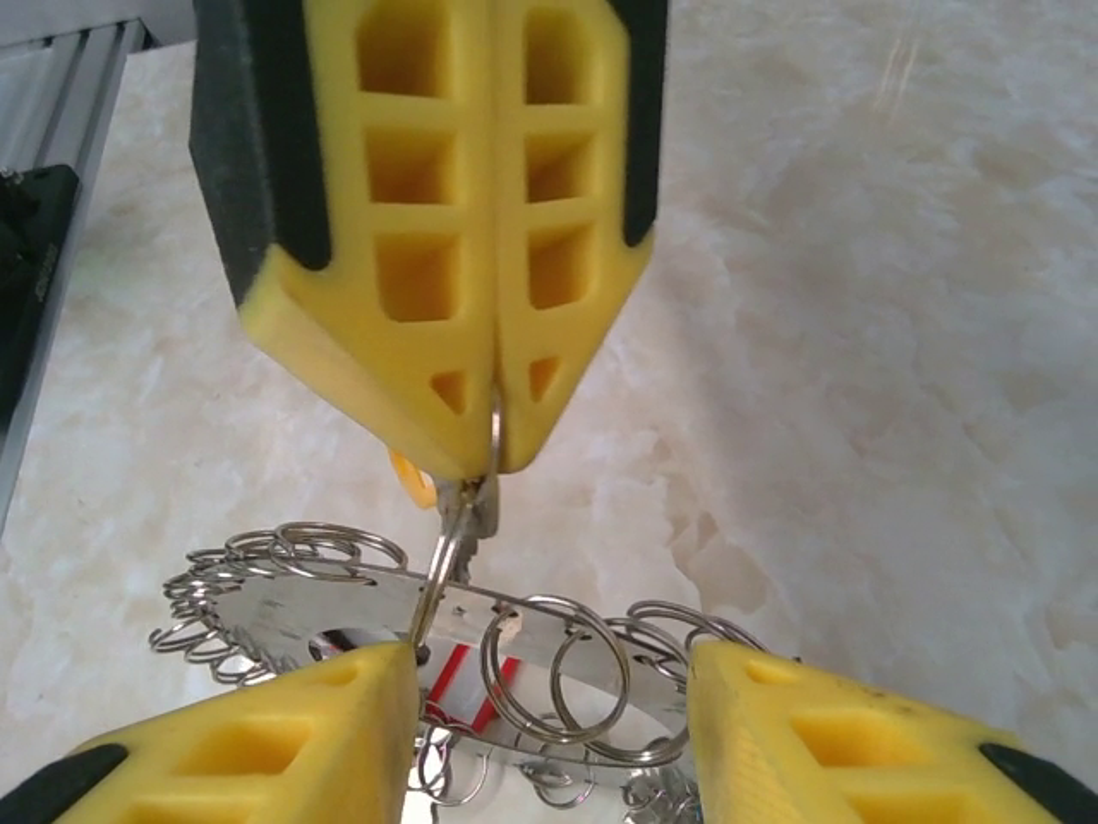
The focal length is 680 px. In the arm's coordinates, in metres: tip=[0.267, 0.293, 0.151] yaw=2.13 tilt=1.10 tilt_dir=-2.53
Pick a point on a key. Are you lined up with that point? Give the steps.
Key: at (467, 508)
Spot straight below the gripper: (595, 809)
Gap right in the picture: about -0.011 m
Gap up in the picture: about 0.019 m
Picture right, in the arm's axes = (cos(yaw), sin(yaw)) = (cos(2.13), sin(2.13)) = (-0.531, 0.848)
Picture up, in the arm's axes = (-sin(yaw), cos(yaw)) = (-0.848, -0.531)
Move = gap right * picture right + gap up * picture up = -0.011 * (-0.531, 0.848) + 0.019 * (-0.848, -0.531) = (-0.010, -0.019) m
New position = tip + move = (0.267, 0.293) + (-0.010, -0.019) = (0.257, 0.274) m
Distance to move = sqrt((-0.010)^2 + (-0.019)^2) = 0.021 m
Lined up (within 0.02 m)? 0.021 >= 0.02, so no
